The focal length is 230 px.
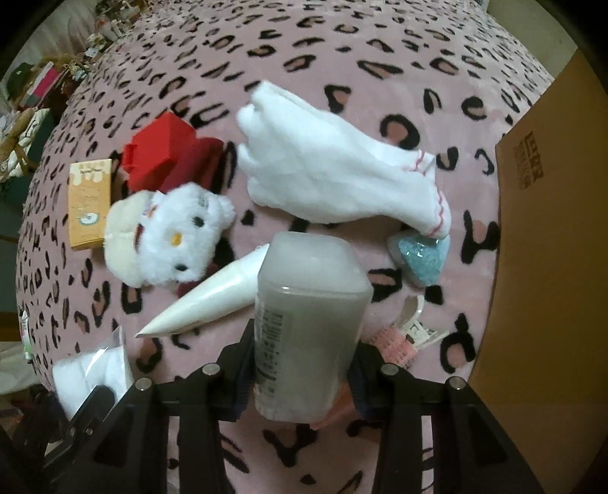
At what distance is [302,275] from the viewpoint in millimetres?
78

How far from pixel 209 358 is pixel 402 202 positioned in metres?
0.159

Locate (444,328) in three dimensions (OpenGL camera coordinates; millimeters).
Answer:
(99, -45, -133)

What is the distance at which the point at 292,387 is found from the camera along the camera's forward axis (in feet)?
0.277

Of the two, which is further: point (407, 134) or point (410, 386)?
point (407, 134)

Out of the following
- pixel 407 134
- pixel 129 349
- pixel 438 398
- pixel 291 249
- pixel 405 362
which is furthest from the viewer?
pixel 129 349

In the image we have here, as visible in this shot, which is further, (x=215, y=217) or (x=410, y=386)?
(x=215, y=217)

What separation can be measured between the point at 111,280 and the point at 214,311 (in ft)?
0.456

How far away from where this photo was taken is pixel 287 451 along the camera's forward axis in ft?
0.431

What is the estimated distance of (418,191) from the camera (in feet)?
0.331

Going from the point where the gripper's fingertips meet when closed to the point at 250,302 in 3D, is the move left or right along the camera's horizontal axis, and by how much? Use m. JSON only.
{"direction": "left", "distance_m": 0.031}

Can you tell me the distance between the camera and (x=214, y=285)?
13.1 centimetres

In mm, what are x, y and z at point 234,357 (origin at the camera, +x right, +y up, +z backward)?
(-26, -38, -85)

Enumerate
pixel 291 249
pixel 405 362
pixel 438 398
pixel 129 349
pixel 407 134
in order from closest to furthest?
1. pixel 438 398
2. pixel 291 249
3. pixel 405 362
4. pixel 407 134
5. pixel 129 349

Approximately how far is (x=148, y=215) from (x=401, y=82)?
0.737 ft

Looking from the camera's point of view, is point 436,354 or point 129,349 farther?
point 129,349

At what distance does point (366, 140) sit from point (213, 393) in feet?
0.496

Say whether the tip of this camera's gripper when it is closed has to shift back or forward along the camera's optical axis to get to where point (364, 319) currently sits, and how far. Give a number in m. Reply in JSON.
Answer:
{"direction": "back", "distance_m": 0.051}

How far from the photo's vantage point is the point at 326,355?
7.9 centimetres

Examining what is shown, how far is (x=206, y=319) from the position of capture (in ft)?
0.439

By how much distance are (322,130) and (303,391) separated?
0.383ft

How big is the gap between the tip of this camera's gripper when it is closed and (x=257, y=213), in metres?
0.080

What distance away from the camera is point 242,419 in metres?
0.141

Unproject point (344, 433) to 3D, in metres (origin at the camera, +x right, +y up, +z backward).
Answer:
(0.032, -0.121, -0.130)

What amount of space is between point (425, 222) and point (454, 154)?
0.089 m

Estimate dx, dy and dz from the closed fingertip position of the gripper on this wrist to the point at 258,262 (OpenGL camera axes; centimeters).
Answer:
(-2.5, 3.6, -0.5)

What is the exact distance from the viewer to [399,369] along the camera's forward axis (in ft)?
0.246
